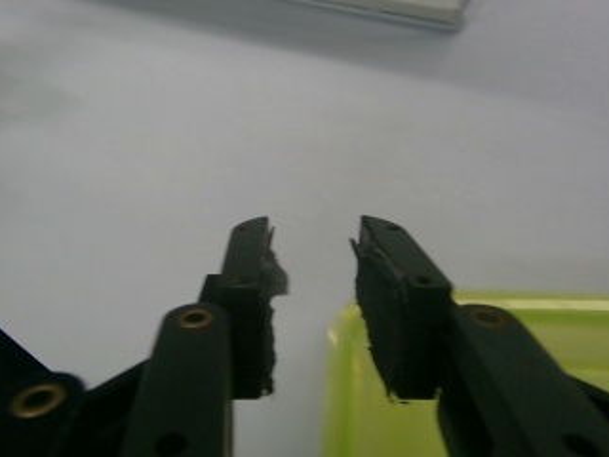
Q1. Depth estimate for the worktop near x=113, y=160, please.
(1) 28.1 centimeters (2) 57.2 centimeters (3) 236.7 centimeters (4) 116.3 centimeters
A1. 1

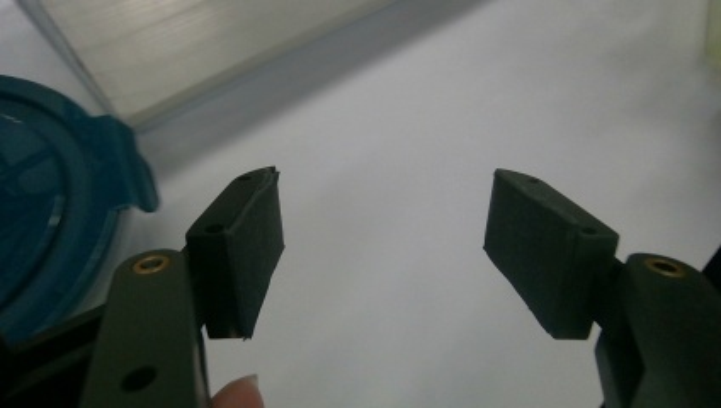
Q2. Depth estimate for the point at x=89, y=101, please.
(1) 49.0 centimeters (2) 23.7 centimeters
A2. 2

